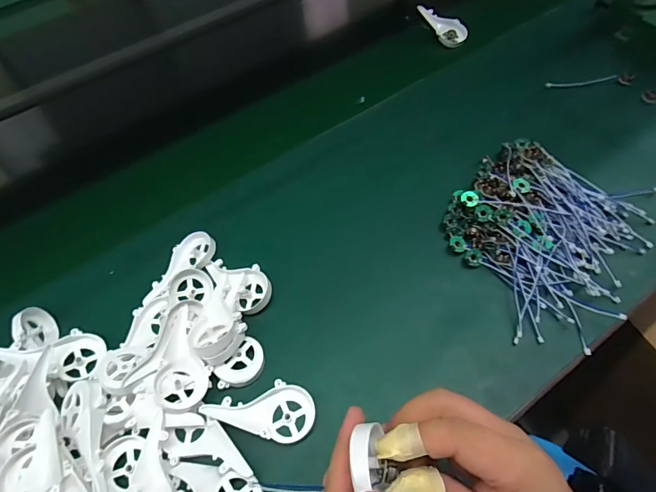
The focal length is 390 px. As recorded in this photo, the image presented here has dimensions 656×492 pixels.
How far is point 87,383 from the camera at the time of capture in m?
0.339

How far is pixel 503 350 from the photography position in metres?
0.362

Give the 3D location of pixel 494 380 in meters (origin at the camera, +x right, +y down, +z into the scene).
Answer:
(0.144, 0.116, 0.346)

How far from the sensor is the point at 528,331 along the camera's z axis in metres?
0.368

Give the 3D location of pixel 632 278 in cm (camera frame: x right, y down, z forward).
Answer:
(29.7, 3.2, 38.8)

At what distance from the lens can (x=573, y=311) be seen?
370 millimetres

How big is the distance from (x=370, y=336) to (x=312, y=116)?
0.352m

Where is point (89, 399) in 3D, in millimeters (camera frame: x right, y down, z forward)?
(-199, 128, 329)

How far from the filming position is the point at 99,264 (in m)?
0.459

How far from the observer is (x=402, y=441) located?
22.3 cm

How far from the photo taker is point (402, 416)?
249 mm

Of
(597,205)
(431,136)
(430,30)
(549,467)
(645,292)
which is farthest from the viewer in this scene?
(430,30)

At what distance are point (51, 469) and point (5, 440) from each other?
0.057m

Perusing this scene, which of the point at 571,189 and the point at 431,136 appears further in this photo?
the point at 431,136

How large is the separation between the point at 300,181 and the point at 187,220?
0.491 feet

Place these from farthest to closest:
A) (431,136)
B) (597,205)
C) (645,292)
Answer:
(431,136), (597,205), (645,292)

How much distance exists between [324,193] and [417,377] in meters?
0.242

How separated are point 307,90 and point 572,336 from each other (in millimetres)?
505

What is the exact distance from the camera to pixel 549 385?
34.2 centimetres

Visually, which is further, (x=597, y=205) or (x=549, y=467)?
(x=597, y=205)

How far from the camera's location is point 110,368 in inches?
13.54

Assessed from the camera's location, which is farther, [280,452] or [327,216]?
[327,216]

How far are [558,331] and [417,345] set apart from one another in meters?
0.130
